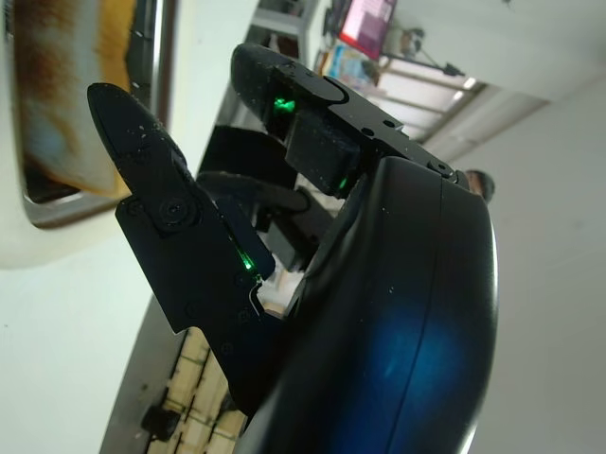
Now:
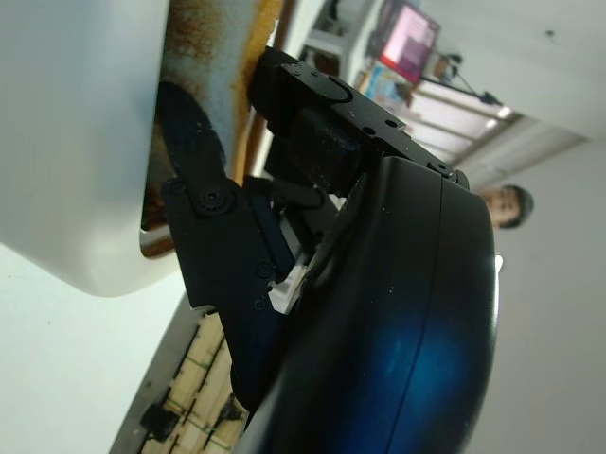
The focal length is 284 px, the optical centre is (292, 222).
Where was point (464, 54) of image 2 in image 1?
[426, 27]
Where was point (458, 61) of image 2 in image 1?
[421, 35]
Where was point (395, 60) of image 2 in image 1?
[354, 36]
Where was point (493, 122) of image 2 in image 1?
[460, 94]
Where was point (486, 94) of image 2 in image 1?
[448, 65]
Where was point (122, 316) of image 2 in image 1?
[84, 314]
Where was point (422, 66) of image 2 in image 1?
[382, 41]
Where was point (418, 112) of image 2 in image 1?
[384, 89]
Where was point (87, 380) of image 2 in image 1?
[57, 381]
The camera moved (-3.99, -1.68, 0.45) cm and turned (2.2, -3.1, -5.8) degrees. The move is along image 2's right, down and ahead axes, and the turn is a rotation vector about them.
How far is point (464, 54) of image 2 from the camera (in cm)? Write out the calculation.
In image 1: (426, 27)
Lens distortion: small
Without the rotation = (426, 27) rotated by (-2.2, 3.1, 5.8) degrees = (460, 52)
Parallax in x = 460 − 464 = -4 px, too small to triangulate
Depth by eye ≈ 301.3 cm
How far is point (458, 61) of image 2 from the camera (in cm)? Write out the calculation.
In image 1: (421, 35)
Lens distortion: small
Without the rotation = (421, 35) rotated by (-2.2, 3.1, 5.8) degrees = (455, 60)
Parallax in x = 455 − 458 = -3 px, too small to triangulate
Depth by eye ≈ 311.2 cm
